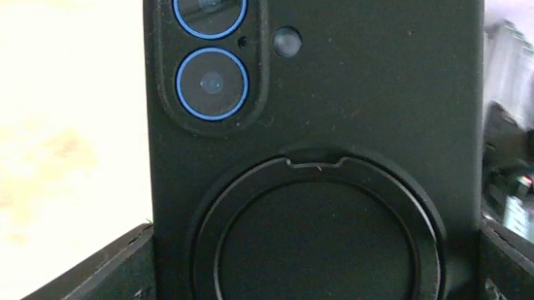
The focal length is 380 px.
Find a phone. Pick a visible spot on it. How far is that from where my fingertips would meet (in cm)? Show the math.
Where the fingertips would meet: pixel (316, 244), depth ≈ 9.5 cm
Phone: pixel (315, 55), depth ≈ 7.9 cm
Forward = object depth - fingertip depth = 7.9 - 9.5 = -1.6 cm
Right of the fingertips ≈ 0.0 cm
Down from the fingertips ≈ -4.5 cm
Distance = √(forward² + right² + down²) = √((-1.6)² + 0.0² + (-4.5)²) = 4.8 cm
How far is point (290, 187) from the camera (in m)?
0.080
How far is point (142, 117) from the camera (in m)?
0.307
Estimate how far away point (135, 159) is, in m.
0.294
